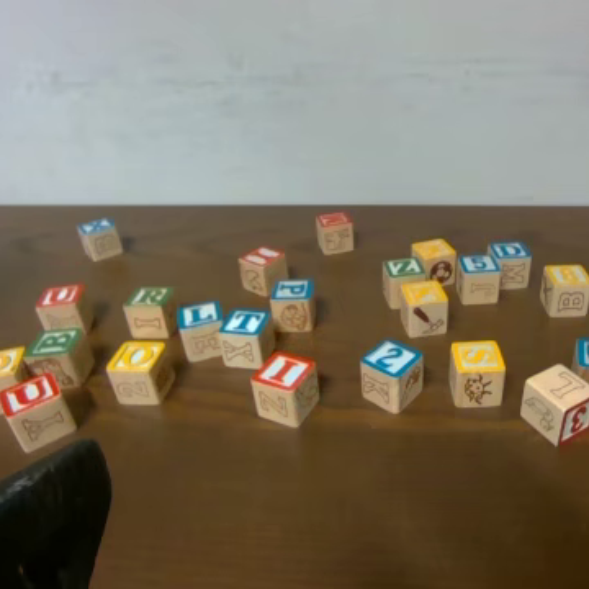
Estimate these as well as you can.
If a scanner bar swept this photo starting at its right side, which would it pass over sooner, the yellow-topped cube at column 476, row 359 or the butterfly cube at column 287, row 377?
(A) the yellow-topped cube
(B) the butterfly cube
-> (A) the yellow-topped cube
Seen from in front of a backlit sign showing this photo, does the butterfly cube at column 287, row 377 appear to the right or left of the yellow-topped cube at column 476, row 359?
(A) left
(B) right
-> (A) left
